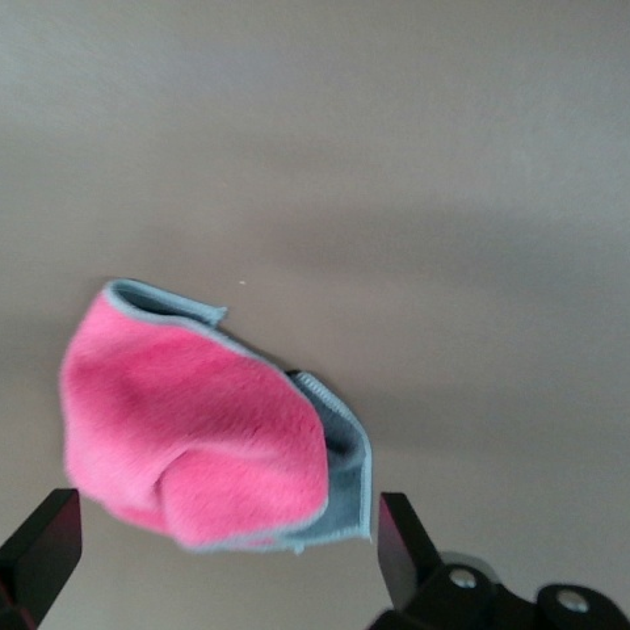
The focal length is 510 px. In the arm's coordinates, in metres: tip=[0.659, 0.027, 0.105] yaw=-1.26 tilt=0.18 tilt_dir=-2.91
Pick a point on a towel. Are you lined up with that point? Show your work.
Towel: pixel (210, 449)
Going straight down, the gripper lands at: (244, 409)
Gap right in the picture ≈ -0.015 m
Gap up in the picture ≈ -0.013 m
Picture right, in the arm's axes = (cos(yaw), sin(yaw)) = (cos(-1.26), sin(-1.26)) = (0.306, -0.952)
Picture up, in the arm's axes = (-sin(yaw), cos(yaw)) = (0.952, 0.306)
Move = gap right * picture right + gap up * picture up = -0.015 * (0.306, -0.952) + (-0.013) * (0.952, 0.306) = (-0.017, 0.010) m
Goal = tip + move = (0.659, 0.027) + (-0.017, 0.010) = (0.642, 0.037) m
Distance to move = sqrt((-0.017)^2 + 0.010^2) = 0.01972 m
Lined up (within 0.02 m)? 0.01972 < 0.02, so yes
